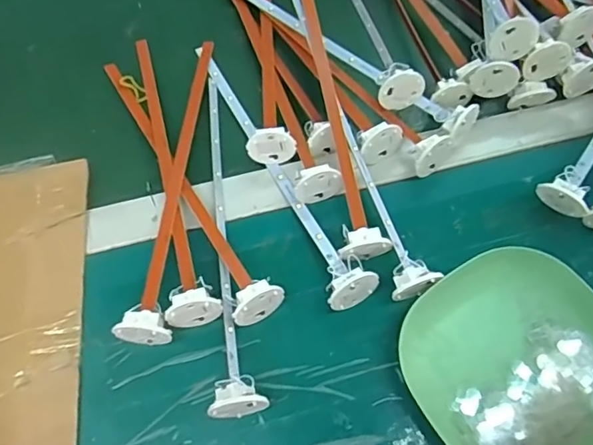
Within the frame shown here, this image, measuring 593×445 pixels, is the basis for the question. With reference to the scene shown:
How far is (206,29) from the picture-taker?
0.53m

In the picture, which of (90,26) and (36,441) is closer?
(36,441)

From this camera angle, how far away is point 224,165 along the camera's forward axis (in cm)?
44.9

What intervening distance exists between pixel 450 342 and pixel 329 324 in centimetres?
8.9

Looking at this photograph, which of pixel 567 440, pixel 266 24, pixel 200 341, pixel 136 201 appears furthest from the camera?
pixel 266 24

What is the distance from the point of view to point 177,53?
1.701 ft

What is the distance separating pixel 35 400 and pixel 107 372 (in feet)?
0.16

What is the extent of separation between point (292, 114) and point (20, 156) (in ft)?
0.80

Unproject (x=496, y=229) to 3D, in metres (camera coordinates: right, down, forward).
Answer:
(0.160, 0.006, 0.414)

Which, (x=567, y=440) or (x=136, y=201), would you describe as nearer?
(x=567, y=440)

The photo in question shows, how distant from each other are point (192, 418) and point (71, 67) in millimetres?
350

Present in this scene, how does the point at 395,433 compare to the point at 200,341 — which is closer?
the point at 395,433

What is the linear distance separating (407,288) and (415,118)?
0.579ft

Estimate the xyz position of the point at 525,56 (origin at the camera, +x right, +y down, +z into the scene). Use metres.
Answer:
(0.190, -0.138, 0.429)

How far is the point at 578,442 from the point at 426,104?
0.904 ft

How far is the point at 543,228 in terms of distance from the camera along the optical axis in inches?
16.12

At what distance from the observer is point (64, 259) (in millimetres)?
417

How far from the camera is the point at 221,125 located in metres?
0.47

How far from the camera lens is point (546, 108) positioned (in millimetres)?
457

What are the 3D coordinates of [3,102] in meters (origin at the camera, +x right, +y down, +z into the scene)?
(-0.271, -0.111, 0.506)

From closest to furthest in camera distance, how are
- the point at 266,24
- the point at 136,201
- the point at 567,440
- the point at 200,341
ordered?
the point at 567,440
the point at 200,341
the point at 136,201
the point at 266,24

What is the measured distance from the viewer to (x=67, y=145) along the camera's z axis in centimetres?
48.0

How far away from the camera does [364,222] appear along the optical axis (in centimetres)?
39.1
